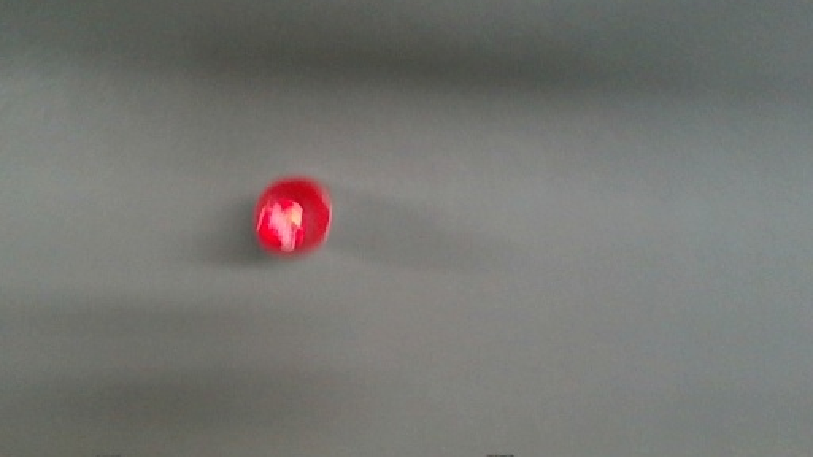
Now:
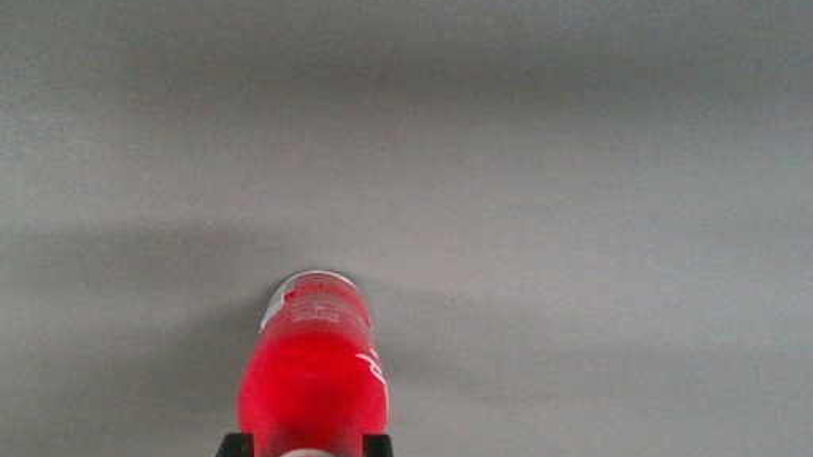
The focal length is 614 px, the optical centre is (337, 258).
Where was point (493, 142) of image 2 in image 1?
[406, 107]
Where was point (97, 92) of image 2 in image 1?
[176, 66]
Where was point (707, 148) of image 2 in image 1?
[533, 118]
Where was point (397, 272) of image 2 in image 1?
[347, 183]
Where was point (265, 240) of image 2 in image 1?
[269, 159]
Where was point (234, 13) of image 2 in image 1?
[258, 25]
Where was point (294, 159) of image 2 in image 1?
[289, 111]
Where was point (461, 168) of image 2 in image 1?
[387, 122]
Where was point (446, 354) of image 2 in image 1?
[375, 236]
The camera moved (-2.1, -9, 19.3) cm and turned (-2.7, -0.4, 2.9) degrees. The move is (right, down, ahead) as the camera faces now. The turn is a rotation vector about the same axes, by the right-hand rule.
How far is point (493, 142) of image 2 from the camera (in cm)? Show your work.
In image 1: (406, 107)
Lens distortion: small
Without the rotation = (406, 107) rotated by (2.7, 0.4, -2.9) degrees = (403, 72)
Shift in x = 403 - 493 = -90 px
Pixels from centre = 403 - 337 = 66 px
Depth = (focal length × move right - pixels from centre × move ahead) / shift = (614 × (-2.1) - 66 × 19.3) / (-90) = (-1289.4 - 1273.8) / (-90) = -2563.2 / (-90) = 28.5 cm
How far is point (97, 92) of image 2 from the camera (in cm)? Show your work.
In image 1: (176, 66)
Lens distortion: small
Without the rotation = (176, 66) rotated by (2.7, 0.4, -2.9) degrees = (168, 43)
Shift in x = 168 - 97 = 71 px
Pixels from centre = 168 - 337 = -169 px
Depth = (focal length × move right - pixels from centre × move ahead) / shift = (614 × (-2.1) - (-169) × 19.3) / 71 = (-1289.4 - (-3261.7)) / 71 = 1972.3 / 71 = 27.8 cm
